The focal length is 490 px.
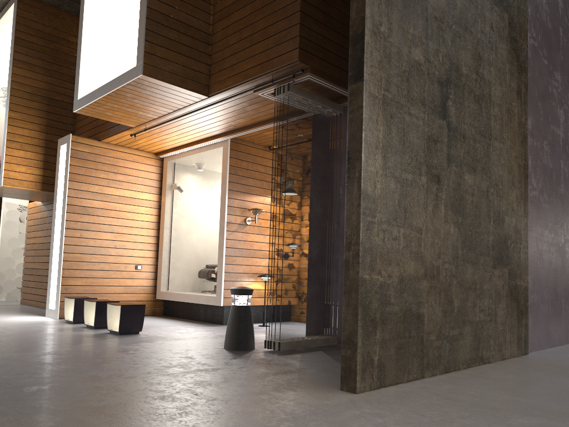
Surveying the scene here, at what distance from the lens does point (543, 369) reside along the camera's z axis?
16.0 feet

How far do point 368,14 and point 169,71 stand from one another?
9.60 ft

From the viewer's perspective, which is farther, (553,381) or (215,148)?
(215,148)

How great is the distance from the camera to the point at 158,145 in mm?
8747

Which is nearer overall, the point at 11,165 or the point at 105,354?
the point at 105,354

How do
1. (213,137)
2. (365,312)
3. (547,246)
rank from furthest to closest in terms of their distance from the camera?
(213,137)
(547,246)
(365,312)

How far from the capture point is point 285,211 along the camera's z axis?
5437mm

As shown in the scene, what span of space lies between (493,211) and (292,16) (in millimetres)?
2996

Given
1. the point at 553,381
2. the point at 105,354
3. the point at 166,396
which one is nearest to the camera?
the point at 166,396

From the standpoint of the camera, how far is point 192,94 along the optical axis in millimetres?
6195

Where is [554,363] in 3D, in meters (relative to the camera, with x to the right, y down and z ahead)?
(2.91, 1.35, 5.29)

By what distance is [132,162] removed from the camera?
902 centimetres

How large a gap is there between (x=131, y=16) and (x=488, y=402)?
7.22 metres

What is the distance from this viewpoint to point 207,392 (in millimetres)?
3436

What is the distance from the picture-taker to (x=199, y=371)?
13.7ft

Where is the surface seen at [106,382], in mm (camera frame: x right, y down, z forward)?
(-1313, 1066, 3629)

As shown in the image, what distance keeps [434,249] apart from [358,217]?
1.10 m

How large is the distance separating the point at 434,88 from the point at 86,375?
385 cm

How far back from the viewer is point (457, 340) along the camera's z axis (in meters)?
4.64

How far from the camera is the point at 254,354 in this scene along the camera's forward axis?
5172mm

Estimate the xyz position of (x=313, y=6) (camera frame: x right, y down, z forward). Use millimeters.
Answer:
(316, -2511, 5336)

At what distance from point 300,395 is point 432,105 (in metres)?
2.79

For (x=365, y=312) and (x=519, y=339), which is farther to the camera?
(x=519, y=339)
